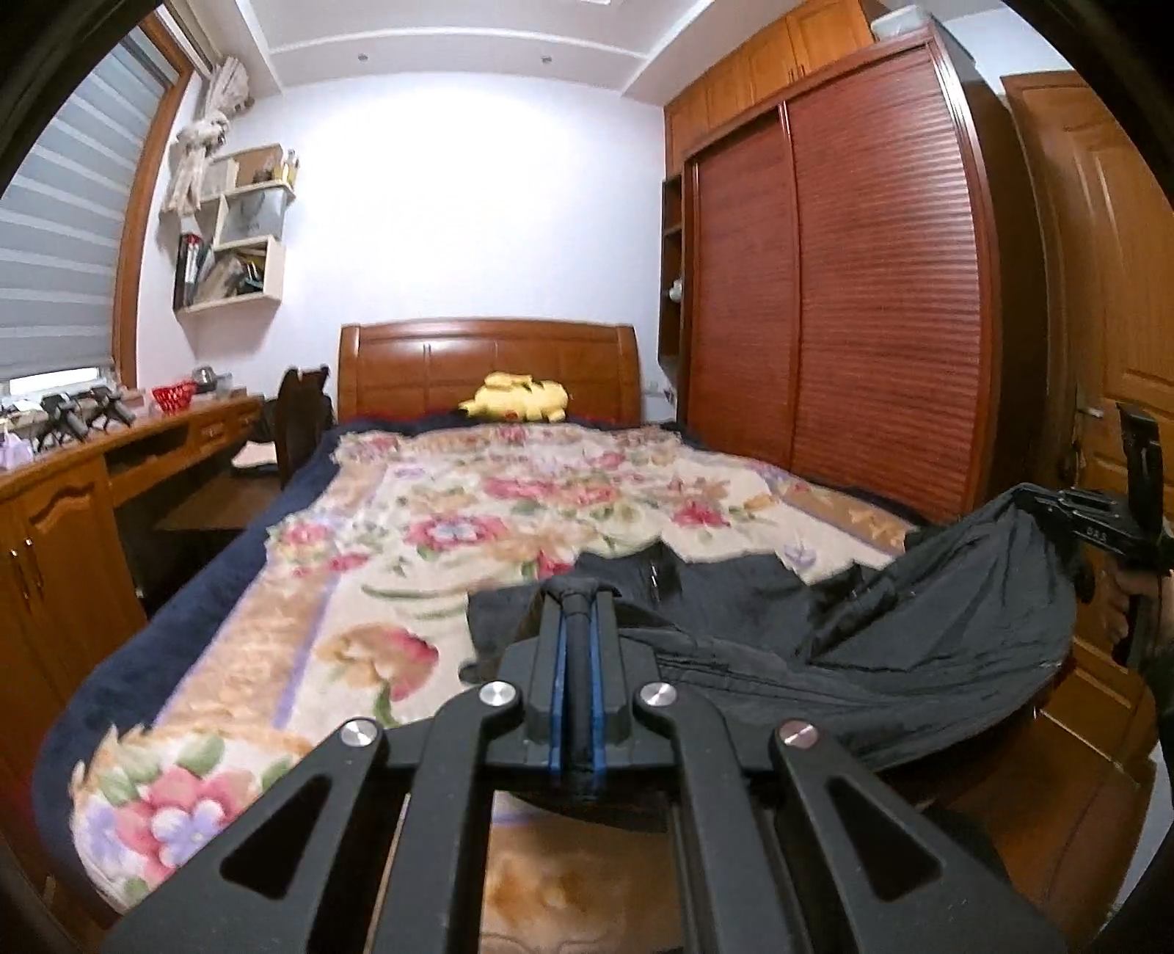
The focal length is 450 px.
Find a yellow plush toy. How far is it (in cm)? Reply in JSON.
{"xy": [507, 395], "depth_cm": 187.4}
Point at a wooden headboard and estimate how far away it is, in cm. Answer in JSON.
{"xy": [422, 365], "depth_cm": 193.0}
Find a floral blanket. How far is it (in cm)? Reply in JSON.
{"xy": [348, 624], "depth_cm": 53.5}
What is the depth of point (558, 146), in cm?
191.1
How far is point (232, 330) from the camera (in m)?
1.638
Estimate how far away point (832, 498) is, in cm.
96.6
